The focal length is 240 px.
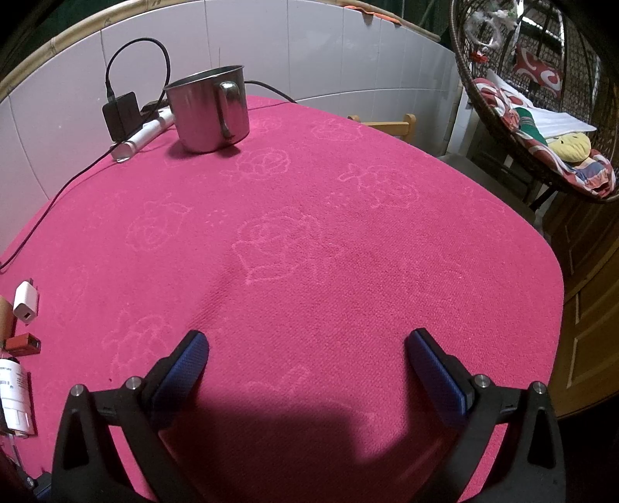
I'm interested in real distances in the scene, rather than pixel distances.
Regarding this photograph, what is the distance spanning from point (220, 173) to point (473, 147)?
73.35 inches

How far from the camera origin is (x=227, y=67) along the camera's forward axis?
0.208 metres

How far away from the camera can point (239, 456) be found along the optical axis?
8.0 centimetres

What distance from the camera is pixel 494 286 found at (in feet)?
0.418

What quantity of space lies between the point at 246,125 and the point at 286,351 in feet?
0.791

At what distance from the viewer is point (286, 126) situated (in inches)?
10.38

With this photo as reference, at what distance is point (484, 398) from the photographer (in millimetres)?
53

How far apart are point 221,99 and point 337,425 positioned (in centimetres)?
27.7

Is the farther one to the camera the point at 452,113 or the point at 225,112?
the point at 452,113

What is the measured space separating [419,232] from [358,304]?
74 millimetres

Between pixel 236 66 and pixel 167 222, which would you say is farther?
pixel 236 66

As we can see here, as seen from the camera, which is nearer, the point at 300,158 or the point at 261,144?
the point at 300,158

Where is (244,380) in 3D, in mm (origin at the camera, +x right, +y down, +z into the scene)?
(-31, 58, 104)

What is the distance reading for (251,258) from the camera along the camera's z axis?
147 millimetres

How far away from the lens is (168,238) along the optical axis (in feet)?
0.521

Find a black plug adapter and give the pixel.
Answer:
[122, 114]

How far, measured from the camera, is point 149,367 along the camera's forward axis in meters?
0.103

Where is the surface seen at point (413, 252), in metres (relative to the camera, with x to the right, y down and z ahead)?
(0.071, -0.006, 0.146)

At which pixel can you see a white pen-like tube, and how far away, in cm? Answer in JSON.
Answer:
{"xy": [145, 136], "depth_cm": 25.9}

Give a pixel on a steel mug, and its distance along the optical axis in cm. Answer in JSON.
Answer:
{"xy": [211, 110], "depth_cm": 19.7}
